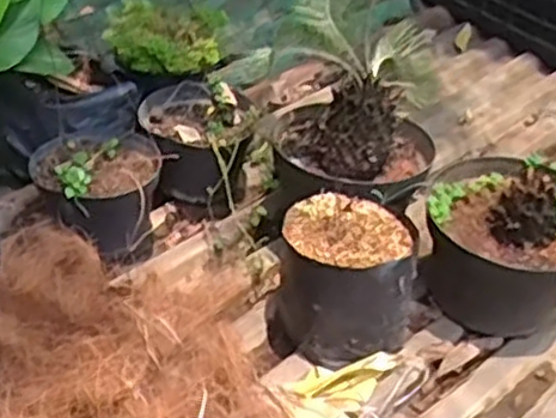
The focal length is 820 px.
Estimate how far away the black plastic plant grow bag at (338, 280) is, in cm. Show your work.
Opposite edges: (338, 192), (338, 368)
Actual size ≈ 21.2 cm
Apparent size = 368 - 192 = 176 px
Depth = focal length · actual size / apparent size = 820 · 21.2 / 176 = 98.8 cm
